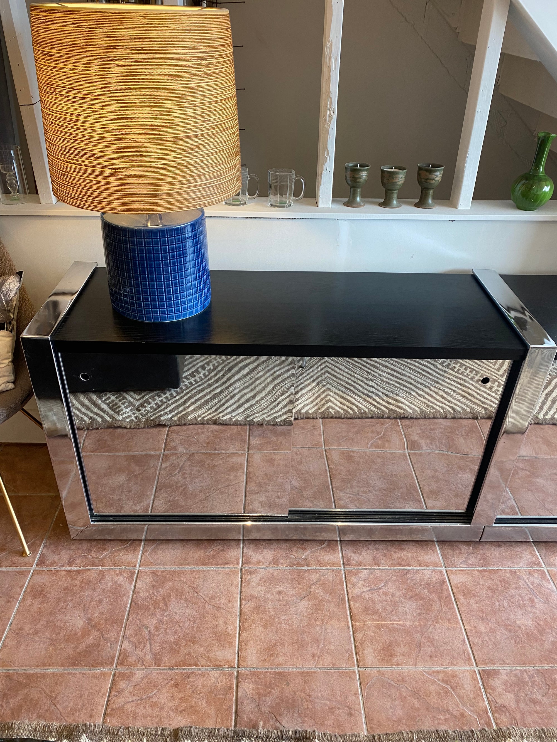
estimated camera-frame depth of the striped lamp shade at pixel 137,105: 1.61m
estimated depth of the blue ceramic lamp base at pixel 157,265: 1.91m
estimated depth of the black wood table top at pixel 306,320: 2.06m
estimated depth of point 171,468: 2.20m
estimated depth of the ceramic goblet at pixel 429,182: 2.22m
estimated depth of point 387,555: 2.26m
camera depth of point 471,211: 2.25m
